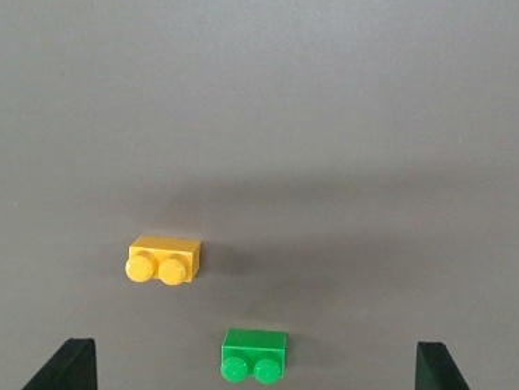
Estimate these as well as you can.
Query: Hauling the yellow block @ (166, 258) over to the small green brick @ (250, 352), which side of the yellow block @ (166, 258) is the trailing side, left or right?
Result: left
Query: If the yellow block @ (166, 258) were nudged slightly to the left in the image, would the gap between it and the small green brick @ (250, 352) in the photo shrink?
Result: no
